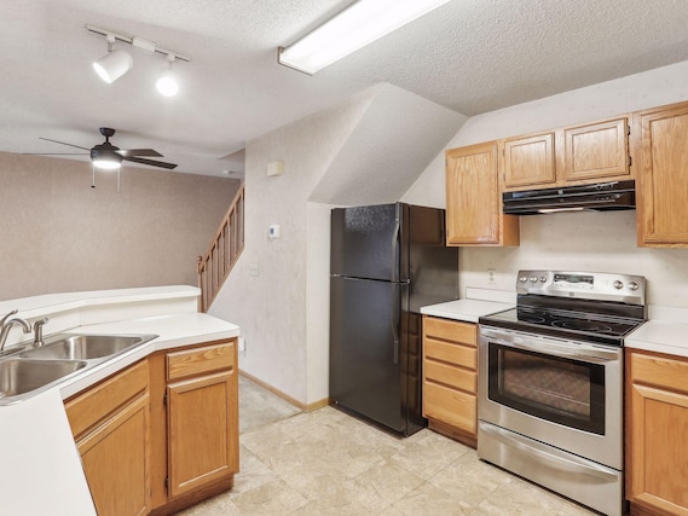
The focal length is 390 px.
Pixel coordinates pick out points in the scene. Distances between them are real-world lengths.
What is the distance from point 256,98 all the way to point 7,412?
95.4 inches

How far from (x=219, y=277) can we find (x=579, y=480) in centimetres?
442

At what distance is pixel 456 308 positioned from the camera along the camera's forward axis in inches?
113

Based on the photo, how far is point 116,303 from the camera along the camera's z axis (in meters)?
2.32

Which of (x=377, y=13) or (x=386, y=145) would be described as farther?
(x=386, y=145)

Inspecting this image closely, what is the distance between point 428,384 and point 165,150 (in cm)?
390

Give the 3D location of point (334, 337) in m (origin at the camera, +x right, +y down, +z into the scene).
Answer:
(-0.08, 0.69, 3.40)

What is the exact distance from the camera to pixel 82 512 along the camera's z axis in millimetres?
652

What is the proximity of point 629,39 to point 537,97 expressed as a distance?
80 cm

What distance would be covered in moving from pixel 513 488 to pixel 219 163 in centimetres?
484

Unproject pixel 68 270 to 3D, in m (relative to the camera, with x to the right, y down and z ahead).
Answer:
(-3.62, 0.16, 5.14)

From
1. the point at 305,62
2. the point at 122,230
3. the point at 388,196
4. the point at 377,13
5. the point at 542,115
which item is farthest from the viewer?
the point at 122,230

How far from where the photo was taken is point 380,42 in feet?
6.91

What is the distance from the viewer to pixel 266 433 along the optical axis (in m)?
2.92

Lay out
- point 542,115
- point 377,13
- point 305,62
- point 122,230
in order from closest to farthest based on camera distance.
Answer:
point 377,13, point 305,62, point 542,115, point 122,230

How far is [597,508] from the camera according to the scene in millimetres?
2047

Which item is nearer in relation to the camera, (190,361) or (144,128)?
(190,361)

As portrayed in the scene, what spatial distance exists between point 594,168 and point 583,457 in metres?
1.65

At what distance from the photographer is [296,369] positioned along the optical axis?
3402 mm

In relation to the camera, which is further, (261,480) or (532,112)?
(532,112)

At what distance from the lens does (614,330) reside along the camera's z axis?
2.16 metres

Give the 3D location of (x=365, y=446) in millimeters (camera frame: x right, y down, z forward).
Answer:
(151, 1311, 2733)

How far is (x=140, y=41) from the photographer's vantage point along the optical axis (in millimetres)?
2059
